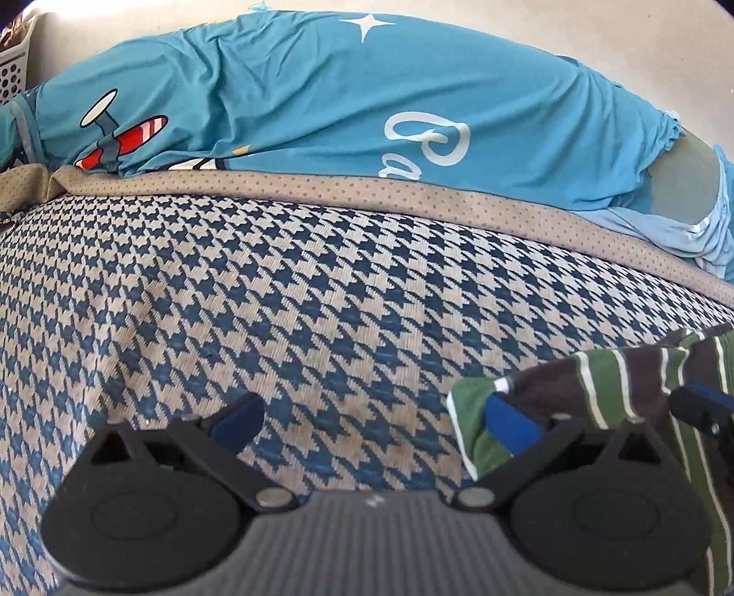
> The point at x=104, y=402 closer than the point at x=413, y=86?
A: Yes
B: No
A
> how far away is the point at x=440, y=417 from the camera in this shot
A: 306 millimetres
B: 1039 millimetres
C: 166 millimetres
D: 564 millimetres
C
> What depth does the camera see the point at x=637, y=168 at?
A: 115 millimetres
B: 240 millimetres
B
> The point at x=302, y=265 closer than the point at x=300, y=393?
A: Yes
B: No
B
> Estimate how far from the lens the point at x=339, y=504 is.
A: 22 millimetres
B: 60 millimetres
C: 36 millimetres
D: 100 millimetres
B
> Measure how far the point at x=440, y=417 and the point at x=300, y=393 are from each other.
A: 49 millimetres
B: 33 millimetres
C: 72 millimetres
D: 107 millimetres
C
